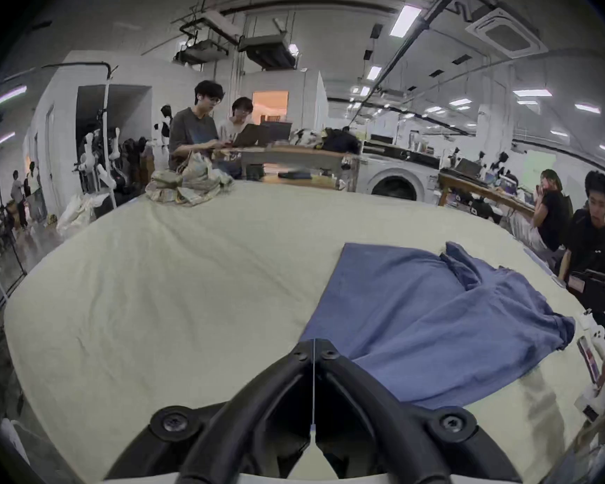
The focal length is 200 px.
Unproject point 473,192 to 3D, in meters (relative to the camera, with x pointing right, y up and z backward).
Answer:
(1.308, 0.403, -1.133)

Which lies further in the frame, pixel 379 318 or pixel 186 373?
pixel 379 318

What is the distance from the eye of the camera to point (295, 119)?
5186mm

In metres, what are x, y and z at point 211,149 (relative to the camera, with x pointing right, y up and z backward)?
(-0.662, 0.670, -1.258)

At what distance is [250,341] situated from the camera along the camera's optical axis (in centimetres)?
21.3

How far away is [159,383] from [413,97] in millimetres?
8877

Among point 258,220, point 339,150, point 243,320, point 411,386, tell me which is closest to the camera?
point 411,386

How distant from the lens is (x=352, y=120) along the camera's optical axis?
6303 millimetres

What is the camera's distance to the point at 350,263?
355mm

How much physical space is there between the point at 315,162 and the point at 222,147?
658 millimetres

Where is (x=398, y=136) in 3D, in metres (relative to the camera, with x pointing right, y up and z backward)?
(3.516, 3.987, -6.239)

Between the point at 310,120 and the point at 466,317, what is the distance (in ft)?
20.22

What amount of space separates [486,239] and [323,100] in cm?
698.5

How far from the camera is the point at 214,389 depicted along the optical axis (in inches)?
6.11

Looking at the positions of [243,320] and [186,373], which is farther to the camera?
[243,320]

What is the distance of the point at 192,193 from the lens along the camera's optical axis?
0.62m

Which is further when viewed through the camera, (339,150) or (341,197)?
(339,150)

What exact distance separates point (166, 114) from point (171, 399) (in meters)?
3.91

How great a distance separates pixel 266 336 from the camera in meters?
0.22

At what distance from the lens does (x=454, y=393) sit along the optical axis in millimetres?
140

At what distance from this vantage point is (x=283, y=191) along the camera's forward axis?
0.83 m

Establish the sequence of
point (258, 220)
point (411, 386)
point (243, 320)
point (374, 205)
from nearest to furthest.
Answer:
point (411, 386)
point (243, 320)
point (258, 220)
point (374, 205)

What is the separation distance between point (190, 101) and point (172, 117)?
219.1 cm
